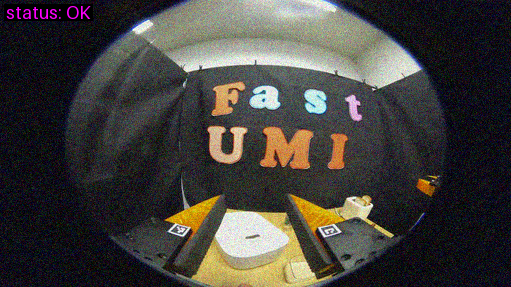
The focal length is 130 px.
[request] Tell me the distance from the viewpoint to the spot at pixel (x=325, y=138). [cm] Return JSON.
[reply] {"value_cm": 84.2}
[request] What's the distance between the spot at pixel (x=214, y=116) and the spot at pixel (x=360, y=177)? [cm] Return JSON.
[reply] {"value_cm": 134.5}
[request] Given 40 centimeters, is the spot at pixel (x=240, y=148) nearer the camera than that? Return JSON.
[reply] {"value": false}
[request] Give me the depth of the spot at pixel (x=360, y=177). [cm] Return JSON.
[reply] {"value_cm": 79.1}
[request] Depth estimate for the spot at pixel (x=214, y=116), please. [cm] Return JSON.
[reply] {"value_cm": 93.6}
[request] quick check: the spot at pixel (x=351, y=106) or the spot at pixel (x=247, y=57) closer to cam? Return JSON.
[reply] {"value": "spot at pixel (x=351, y=106)"}
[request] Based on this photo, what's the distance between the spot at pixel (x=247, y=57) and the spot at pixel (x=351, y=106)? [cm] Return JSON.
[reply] {"value_cm": 108.1}
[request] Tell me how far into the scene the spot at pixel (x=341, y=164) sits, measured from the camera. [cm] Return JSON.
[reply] {"value_cm": 82.4}
